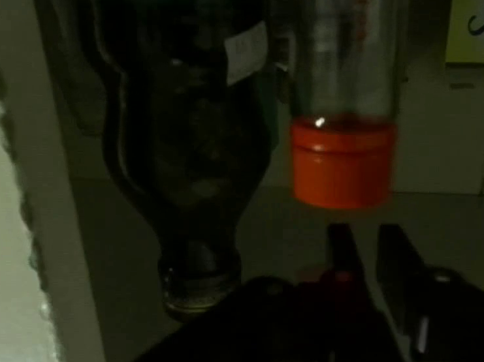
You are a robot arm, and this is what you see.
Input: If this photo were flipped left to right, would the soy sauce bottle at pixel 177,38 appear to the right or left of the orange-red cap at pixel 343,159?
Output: Right
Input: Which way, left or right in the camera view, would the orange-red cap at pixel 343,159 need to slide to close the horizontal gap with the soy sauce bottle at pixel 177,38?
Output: Left
